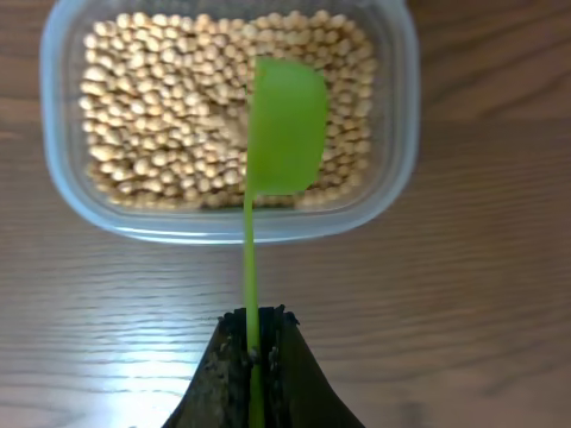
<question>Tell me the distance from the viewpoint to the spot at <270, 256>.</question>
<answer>9.6 inches</answer>
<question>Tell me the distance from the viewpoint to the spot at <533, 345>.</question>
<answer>10.5 inches</answer>
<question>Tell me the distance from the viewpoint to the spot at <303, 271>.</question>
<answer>9.7 inches</answer>
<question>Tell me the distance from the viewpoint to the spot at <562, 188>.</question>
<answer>10.2 inches</answer>
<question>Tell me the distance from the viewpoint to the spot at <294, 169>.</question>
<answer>5.0 inches</answer>
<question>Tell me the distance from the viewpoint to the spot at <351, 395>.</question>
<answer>10.1 inches</answer>
